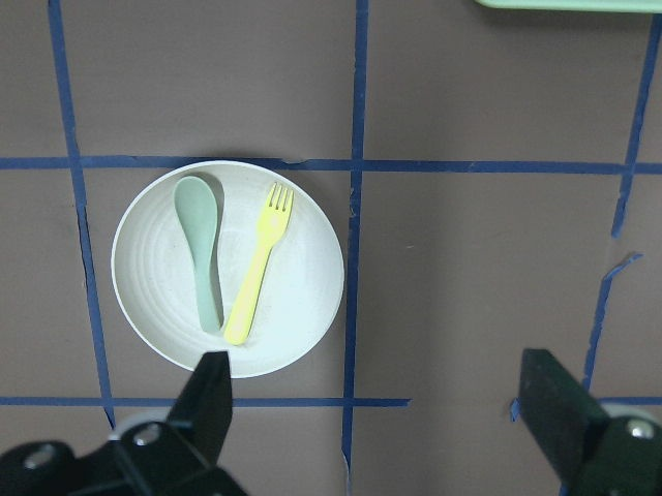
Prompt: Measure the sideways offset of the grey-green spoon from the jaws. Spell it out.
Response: fourteen centimetres left

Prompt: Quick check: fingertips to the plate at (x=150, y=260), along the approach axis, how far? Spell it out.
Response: twenty-eight centimetres

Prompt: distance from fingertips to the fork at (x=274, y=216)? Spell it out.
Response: twenty-eight centimetres

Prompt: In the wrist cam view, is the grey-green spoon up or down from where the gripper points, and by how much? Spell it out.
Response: two centimetres up

